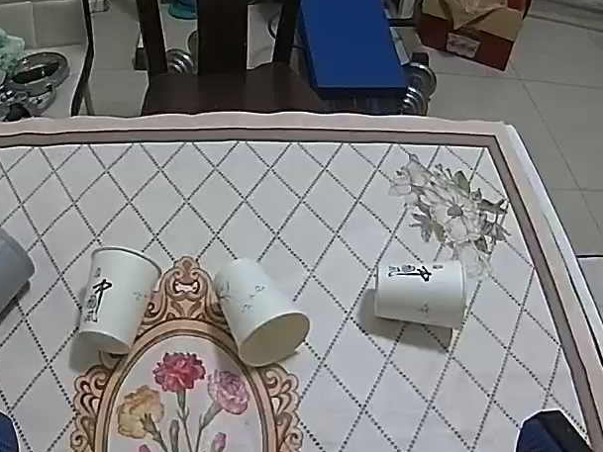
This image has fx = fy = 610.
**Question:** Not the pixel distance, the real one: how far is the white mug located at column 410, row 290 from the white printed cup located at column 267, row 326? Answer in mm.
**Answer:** approx 148 mm

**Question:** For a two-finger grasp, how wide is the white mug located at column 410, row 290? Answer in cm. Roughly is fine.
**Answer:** My estimate is 6 cm.

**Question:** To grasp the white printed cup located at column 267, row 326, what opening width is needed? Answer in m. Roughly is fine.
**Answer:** Around 0.06 m across.

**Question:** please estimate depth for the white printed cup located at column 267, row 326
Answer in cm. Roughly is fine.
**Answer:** 54 cm, roughly.

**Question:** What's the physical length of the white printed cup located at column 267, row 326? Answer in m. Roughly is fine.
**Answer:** Approximately 0.11 m.

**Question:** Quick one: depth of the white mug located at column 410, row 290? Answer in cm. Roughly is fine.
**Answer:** Its depth is about 59 cm.

